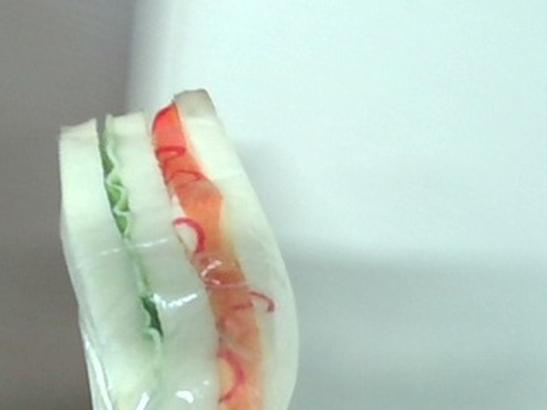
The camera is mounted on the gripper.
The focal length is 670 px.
For the spot at pixel [409, 19] versus the spot at pixel [228, 359], closer to the camera is the spot at pixel [228, 359].
The spot at pixel [235, 176] and the spot at pixel [401, 364] differ in depth, and the closer of them is the spot at pixel [235, 176].
From where the picture was taken, the spot at pixel [28, 7] is about 11.1 inches away.
The estimated depth of the spot at pixel [88, 274] from the camera is 5.1 inches.
Along the camera's viewing axis, the spot at pixel [544, 18] is 11.8 inches out.
